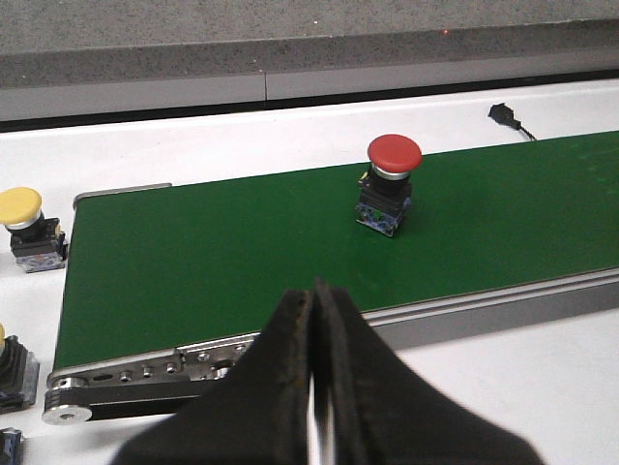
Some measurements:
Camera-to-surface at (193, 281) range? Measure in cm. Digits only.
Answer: 34.6
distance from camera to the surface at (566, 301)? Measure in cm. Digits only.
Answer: 39.3
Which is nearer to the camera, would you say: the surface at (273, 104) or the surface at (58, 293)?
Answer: surface at (58, 293)
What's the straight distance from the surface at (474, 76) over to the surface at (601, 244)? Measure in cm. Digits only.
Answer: 32.0
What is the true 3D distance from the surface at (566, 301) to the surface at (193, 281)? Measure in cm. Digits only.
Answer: 30.0
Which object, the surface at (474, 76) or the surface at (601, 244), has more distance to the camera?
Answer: surface at (474, 76)
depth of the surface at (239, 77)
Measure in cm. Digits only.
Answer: 55.8
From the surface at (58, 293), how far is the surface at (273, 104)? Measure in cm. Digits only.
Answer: 32.5
